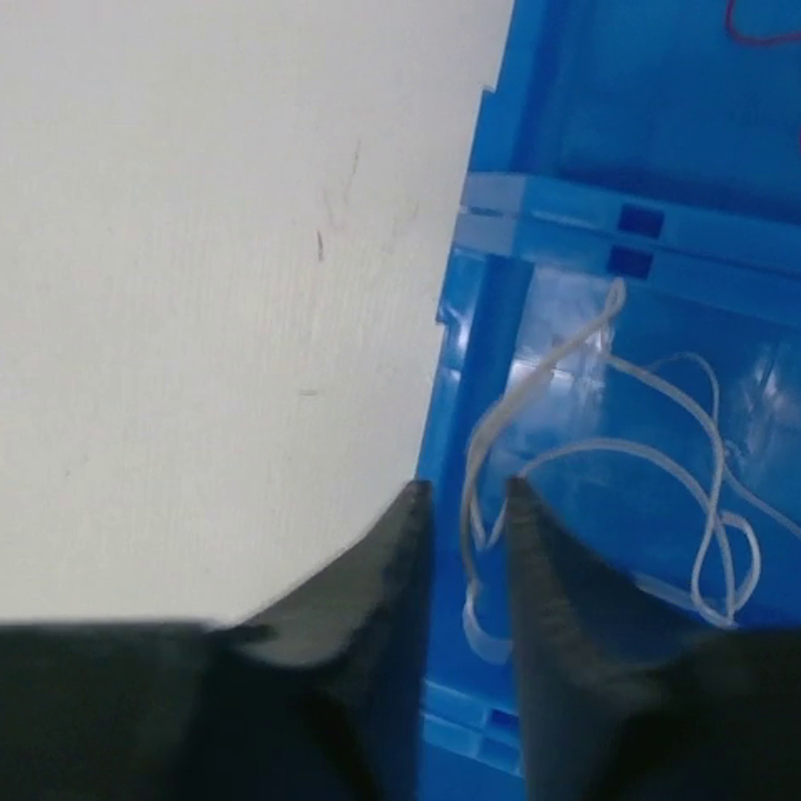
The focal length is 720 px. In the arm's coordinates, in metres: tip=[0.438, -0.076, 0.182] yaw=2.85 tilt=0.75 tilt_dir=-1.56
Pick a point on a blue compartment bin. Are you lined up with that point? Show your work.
Blue compartment bin: pixel (646, 109)
Where the gripper would land, going straight down: (566, 379)
Error right in the image: about 0.029 m
Error up in the image: about 0.108 m
Image right, in the arm's axes = (cos(yaw), sin(yaw)) = (cos(2.85), sin(2.85)) = (-0.958, 0.287)
Image up, in the arm's axes = (-sin(yaw), cos(yaw)) = (-0.287, -0.958)
Move = error right * image right + error up * image up = 0.029 * (-0.958, 0.287) + 0.108 * (-0.287, -0.958) = (-0.059, -0.095) m
Target = tip + move = (0.438, -0.076) + (-0.059, -0.095) = (0.379, -0.171) m
Distance to move = sqrt((-0.059)^2 + (-0.095)^2) = 0.112 m
Lined up (within 0.02 m)? 0.112 >= 0.02, so no
